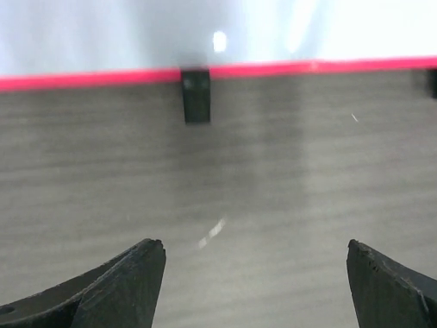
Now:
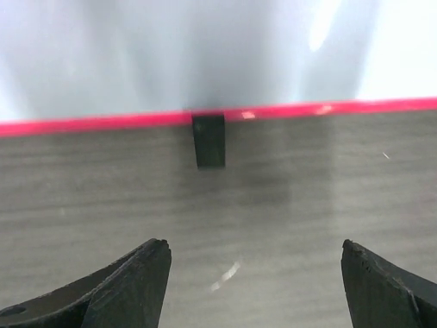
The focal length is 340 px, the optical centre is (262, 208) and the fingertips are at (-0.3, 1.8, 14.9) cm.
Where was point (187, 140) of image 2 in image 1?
[176, 97]
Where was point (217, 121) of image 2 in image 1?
[204, 77]
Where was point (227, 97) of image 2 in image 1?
[213, 53]
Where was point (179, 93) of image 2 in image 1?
[168, 49]
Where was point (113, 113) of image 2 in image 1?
[106, 68]
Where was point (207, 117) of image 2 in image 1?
[195, 73]
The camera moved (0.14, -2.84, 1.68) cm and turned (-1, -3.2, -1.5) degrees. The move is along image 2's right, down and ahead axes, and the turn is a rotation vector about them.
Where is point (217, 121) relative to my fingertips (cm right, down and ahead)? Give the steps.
In image 1: (204, 77)
Lens distortion: small
With the camera's turn undone = (204, 77) rotated by (1, 3.2, 1.5) degrees = (227, 70)
Disparity in y = 70 − 121 = -51 px
Pixels from centre = 70 − 208 = -138 px
Depth = (focal length × move down − pixels from centre × move ahead) ÷ disparity = (340 × (-2.84) − (-138) × 1.68) ÷ (-51) = (-965.6 − (-231.84)) ÷ (-51) = -733.76 ÷ (-51) = 14.4 cm
Right of the camera = (x − centre x) × depth ÷ focal length = (217 − 262) × 14.4 ÷ 340 = -1.9 cm
Down from the camera = (y − centre y) × depth ÷ focal length = (121 − 208) × 14.4 ÷ 340 = -3.7 cm
From the fingertips = (right, down, depth) − fingertips = (-1.9, -3.7, 14.4) − (-0.3, 1.8, 14.9) = (-1.6, -5.5, -0.5) cm
Would the fingertips close on that exact spot? no
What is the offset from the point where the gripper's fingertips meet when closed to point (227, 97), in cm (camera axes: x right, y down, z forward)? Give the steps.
In image 1: (213, 53)
Lens distortion: small
With the camera's turn undone = (213, 53) rotated by (1, 3.2, 1.5) degrees = (236, 46)
Disparity in y = 46 − 97 = -51 px
Pixels from centre = 46 − 208 = -162 px
Depth = (focal length × move down − pixels from centre × move ahead) ÷ disparity = (340 × (-2.84) − (-162) × 1.68) ÷ (-51) = (-965.6 − (-272.16)) ÷ (-51) = -693.44 ÷ (-51) = 13.6 cm
Right of the camera = (x − centre x) × depth ÷ focal length = (227 − 262) × 13.6 ÷ 340 = -1.4 cm
Down from the camera = (y − centre y) × depth ÷ focal length = (97 − 208) × 13.6 ÷ 340 = -4.4 cm
From the fingertips = (right, down, depth) − fingertips = (-1.4, -4.4, 13.6) − (-0.3, 1.8, 14.9) = (-1.1, -6.2, -1.3) cm
Would the fingertips close on that exact spot? no
